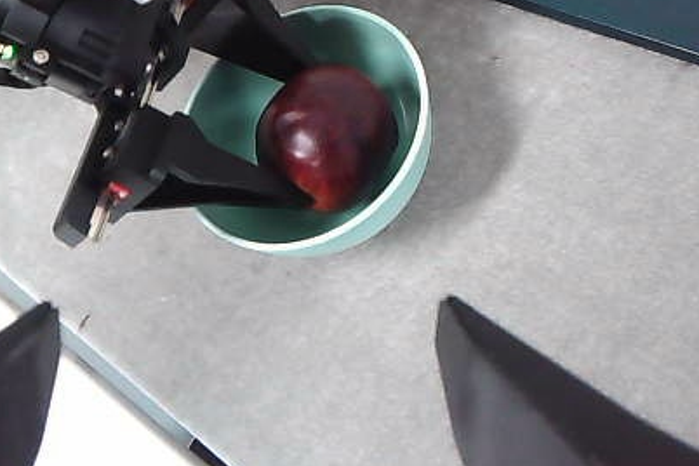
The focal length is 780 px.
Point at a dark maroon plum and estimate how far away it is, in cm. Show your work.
Location: (326, 134)
Edges: (280, 90), (378, 176)
Size in pixels = sqrt((378 - 280)**2 + (176 - 90)**2) = 130 px
Actual size ~ 5.4 cm
Distance = focal length * actual size / size in pixels = 780 * 5.4 / 130 = 32.4 cm
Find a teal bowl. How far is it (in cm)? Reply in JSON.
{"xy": [348, 35], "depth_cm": 34.5}
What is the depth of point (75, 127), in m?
0.474
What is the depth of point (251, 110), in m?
0.377
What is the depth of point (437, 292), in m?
0.343
